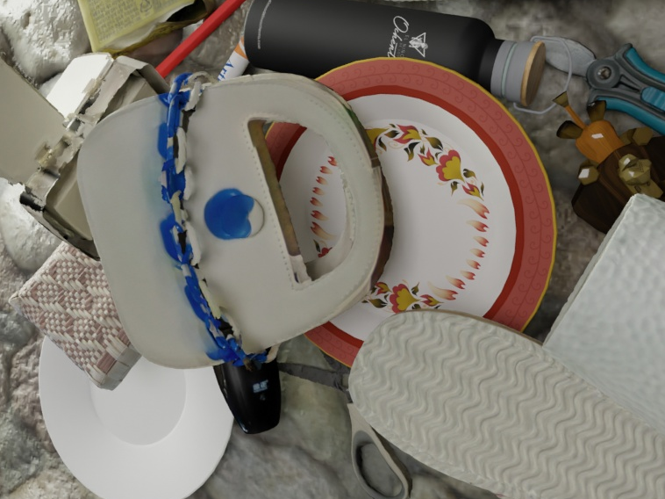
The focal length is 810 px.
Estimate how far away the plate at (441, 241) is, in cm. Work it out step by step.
Opposite edges: (391, 58), (441, 310)
True size ≈ 18.2 cm
Size in the image = √((441 - 391)² + (310 - 58)²) = 257 px
Distance from the camera = focal length × true size / size in the image = 810 × 18.2 / 257 = 57.4 cm
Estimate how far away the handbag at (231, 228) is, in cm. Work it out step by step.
Opposite edges: (83, 212), (389, 212)
True size ≈ 20.6 cm
Size in the image = 389 - 83 = 306 px
Distance from the camera = focal length × true size / size in the image = 810 × 20.6 / 306 = 54.5 cm
